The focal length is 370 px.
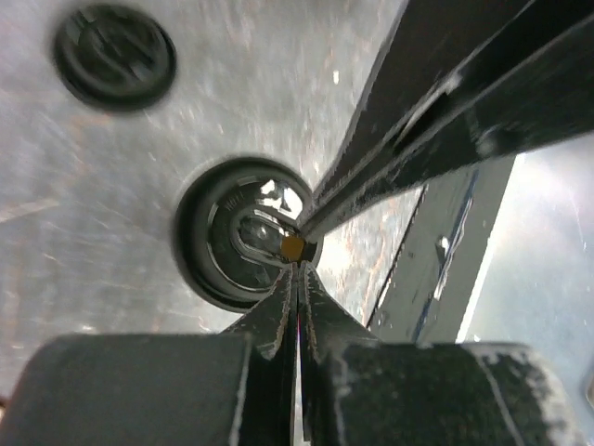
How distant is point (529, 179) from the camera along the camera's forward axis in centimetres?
49.2

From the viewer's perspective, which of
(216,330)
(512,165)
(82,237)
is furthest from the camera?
(512,165)

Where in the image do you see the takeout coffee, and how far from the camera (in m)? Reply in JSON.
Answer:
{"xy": [223, 246], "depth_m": 0.186}

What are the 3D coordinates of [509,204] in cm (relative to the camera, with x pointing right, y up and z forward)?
(26.8, 2.5, 46.8)

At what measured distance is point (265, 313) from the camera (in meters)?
0.092

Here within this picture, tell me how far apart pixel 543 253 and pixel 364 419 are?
566mm

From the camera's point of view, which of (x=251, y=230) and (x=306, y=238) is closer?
(x=306, y=238)

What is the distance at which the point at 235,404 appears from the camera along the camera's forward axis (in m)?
0.033

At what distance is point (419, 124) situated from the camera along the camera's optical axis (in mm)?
87

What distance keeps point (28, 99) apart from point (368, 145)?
0.279 meters

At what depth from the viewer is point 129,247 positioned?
0.282m

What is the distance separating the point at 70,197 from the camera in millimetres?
267

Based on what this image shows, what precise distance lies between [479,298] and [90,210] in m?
0.417

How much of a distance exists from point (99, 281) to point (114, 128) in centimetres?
11.8

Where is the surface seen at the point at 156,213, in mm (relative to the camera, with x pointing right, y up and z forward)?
(-117, 9, 292)

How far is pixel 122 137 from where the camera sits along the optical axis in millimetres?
285

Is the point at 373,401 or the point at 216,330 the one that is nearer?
the point at 373,401

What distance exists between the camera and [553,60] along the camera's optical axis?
6.1cm
